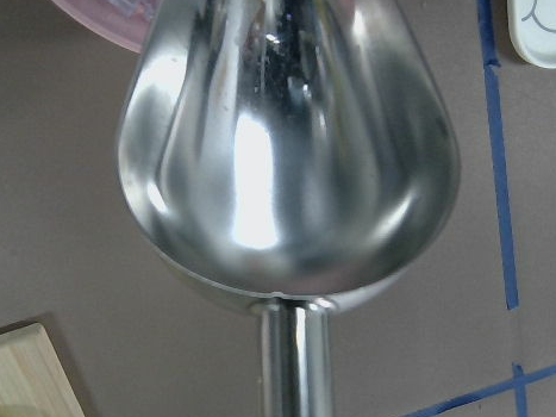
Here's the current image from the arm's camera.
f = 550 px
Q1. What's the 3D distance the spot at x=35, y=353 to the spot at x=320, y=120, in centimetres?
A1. 29.1

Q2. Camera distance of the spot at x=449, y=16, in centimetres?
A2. 36.9

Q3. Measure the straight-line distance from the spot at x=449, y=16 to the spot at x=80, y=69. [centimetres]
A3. 23.6

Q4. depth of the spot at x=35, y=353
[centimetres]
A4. 35.1

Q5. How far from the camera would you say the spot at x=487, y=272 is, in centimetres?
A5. 43.3

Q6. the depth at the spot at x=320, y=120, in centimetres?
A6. 14.7

